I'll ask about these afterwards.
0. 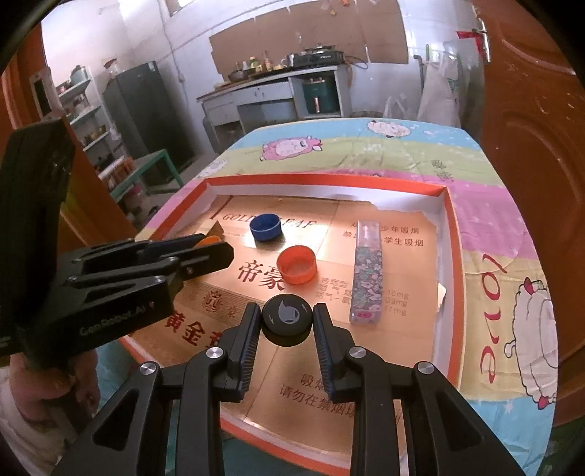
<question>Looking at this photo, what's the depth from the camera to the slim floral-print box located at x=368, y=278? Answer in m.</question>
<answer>Approximately 0.140 m</answer>
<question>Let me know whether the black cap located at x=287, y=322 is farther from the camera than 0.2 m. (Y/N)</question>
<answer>N</answer>
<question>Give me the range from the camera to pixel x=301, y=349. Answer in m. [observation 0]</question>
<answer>Approximately 0.140 m</answer>
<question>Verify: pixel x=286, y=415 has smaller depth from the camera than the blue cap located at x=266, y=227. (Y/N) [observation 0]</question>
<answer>Y</answer>
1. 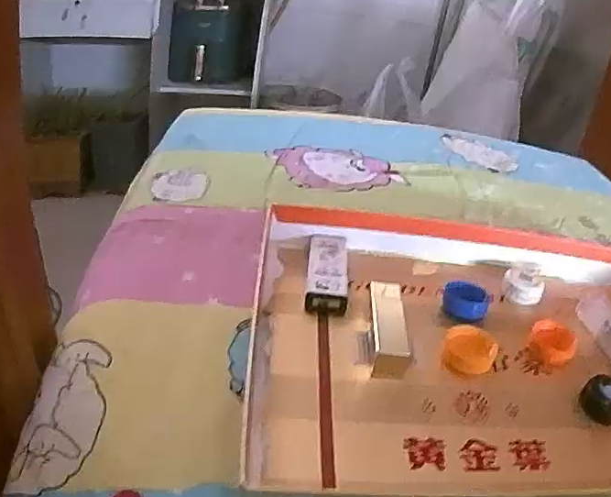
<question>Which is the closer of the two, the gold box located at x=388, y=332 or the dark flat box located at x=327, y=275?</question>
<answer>The gold box</answer>
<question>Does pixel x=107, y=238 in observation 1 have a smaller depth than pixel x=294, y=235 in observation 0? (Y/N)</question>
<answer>N</answer>
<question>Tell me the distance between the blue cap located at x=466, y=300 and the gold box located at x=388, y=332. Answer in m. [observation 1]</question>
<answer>Approximately 0.090 m</answer>
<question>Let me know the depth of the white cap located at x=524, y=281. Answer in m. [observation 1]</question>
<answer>Approximately 0.370 m</answer>
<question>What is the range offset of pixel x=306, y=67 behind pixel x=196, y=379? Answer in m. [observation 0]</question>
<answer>Approximately 1.055 m</answer>
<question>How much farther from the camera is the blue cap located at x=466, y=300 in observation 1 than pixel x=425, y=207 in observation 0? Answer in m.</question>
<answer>0.168 m</answer>
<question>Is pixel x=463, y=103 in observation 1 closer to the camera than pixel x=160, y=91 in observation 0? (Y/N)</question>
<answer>Y</answer>
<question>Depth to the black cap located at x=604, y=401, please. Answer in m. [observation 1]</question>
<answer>Approximately 0.272 m</answer>
